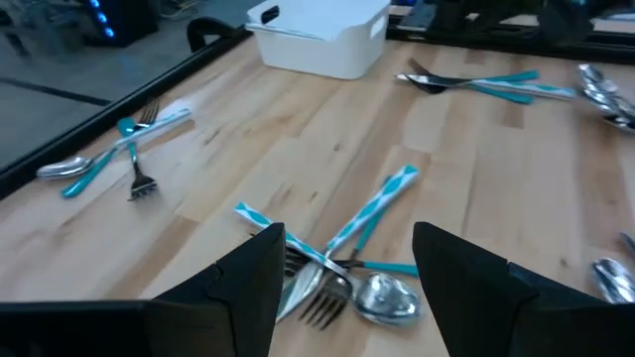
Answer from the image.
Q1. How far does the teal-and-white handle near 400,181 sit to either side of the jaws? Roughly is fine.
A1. 6 centimeters right.

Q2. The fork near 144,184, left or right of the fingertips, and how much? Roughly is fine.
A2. Should be 20 centimeters left.

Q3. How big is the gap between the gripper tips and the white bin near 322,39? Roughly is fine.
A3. It measures 41 centimeters.

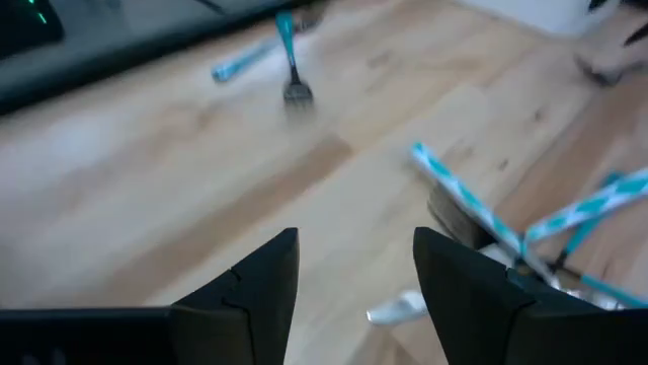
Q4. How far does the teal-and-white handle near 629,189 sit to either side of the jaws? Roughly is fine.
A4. 19 centimeters right.

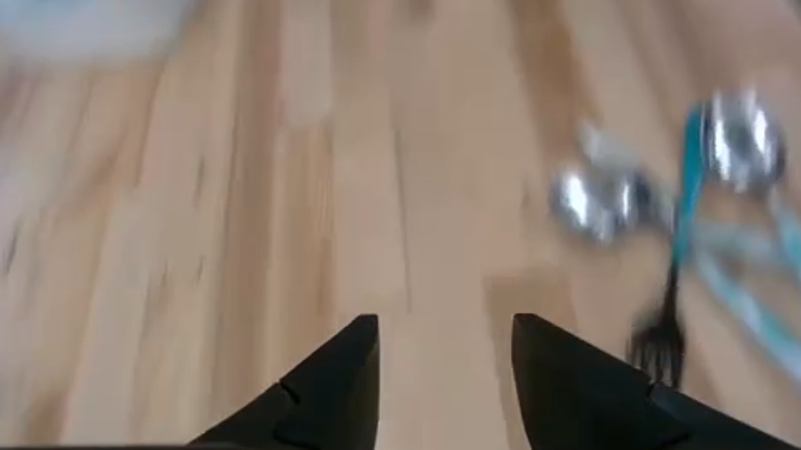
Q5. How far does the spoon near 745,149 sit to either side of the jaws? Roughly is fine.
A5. 18 centimeters right.

